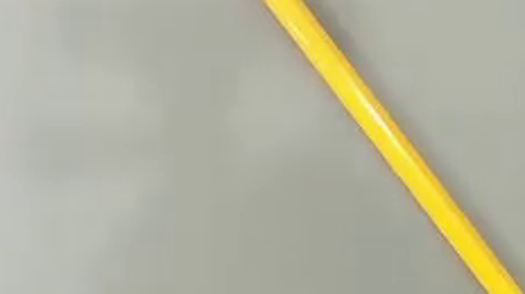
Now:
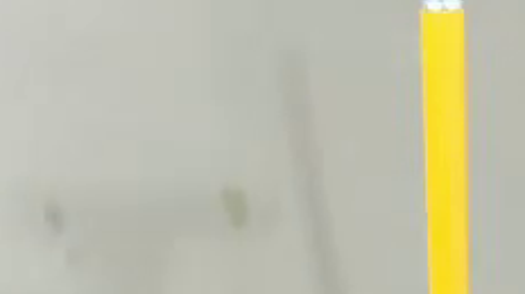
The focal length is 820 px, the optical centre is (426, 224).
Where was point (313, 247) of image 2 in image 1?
[125, 4]
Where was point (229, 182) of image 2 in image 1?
out of view
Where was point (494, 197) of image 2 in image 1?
out of view
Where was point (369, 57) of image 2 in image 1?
out of view
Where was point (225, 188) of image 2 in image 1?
out of view
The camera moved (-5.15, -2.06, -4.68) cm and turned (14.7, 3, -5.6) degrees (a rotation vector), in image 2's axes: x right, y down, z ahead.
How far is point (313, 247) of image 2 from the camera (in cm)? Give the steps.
Same point in image 1: (125, 4)
Lens distortion: too large to triangulate
Estimated depth ≈ 25.2 cm
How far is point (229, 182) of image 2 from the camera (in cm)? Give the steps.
Same point in image 1: out of view, so can't triangulate
Estimated depth ≈ 24.9 cm
